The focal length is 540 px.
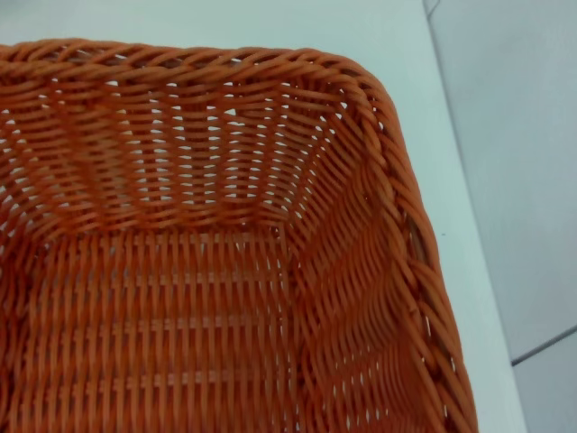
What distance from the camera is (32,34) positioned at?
385 millimetres

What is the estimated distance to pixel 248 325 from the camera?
1.042 ft

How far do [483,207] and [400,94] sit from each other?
0.126 m

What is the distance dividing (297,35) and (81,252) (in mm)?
256

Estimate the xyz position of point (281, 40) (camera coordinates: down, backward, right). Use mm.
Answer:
(-146, -451, -11)

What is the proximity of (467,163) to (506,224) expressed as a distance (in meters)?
0.077

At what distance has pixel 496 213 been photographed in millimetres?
395

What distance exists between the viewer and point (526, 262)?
0.356 m

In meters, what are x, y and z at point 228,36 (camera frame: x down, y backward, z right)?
(-0.142, -0.430, -0.052)

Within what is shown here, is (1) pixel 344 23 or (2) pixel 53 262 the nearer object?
(2) pixel 53 262

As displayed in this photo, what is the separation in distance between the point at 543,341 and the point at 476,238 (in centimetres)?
10.0

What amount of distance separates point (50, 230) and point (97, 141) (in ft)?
0.271

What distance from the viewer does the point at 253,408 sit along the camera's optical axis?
0.968 feet

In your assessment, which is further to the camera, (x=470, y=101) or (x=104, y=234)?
(x=470, y=101)

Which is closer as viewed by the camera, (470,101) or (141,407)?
(141,407)

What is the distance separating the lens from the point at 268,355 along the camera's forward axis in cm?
31.1

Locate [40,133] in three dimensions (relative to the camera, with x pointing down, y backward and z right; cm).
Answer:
(-4.0, -26.0, -12.0)

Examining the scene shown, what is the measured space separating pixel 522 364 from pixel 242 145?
0.719 feet

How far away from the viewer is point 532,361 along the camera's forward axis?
13.15 inches

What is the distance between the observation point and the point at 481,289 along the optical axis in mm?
383

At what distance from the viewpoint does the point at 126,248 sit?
0.329m
